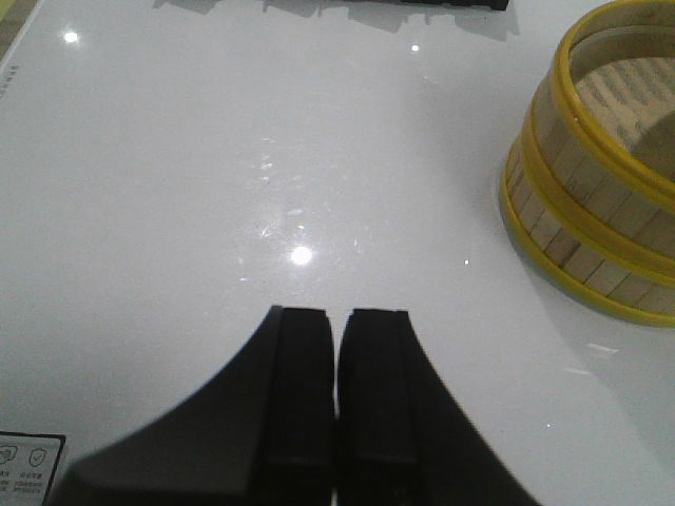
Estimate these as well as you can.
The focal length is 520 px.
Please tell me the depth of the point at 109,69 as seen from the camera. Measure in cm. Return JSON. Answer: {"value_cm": 51.6}
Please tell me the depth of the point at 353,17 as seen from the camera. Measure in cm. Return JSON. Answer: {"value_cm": 58.2}
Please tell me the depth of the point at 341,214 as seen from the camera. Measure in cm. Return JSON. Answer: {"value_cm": 43.0}
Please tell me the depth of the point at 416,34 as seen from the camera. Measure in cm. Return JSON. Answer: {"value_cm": 57.1}
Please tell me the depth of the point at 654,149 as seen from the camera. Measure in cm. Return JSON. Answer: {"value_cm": 36.3}
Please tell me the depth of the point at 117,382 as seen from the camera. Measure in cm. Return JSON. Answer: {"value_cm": 34.6}
